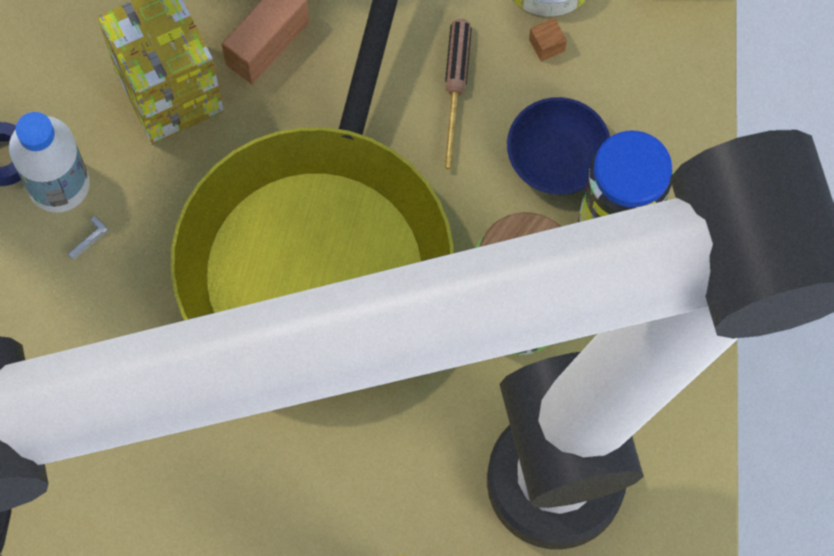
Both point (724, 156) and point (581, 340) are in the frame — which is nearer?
point (724, 156)

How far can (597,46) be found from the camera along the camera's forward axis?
1845 millimetres

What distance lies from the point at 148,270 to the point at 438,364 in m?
0.60

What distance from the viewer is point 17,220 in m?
1.79

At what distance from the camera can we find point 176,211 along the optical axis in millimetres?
1794

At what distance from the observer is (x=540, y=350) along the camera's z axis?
175.4cm

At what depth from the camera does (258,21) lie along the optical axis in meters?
1.80

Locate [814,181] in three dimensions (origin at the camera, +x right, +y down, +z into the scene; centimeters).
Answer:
(22.7, -5.5, 117.1)

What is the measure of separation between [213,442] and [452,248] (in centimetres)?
26.0

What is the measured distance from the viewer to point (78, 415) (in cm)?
126.2

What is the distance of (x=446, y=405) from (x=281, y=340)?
524 mm

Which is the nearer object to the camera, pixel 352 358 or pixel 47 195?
pixel 352 358

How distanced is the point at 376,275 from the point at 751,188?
0.23 m

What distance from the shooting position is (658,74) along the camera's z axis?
1837 millimetres

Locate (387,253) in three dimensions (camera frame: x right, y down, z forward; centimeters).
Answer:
(-2.5, -2.2, 177.8)

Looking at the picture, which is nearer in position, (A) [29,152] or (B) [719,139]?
(A) [29,152]

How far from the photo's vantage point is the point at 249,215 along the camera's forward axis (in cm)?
178.8
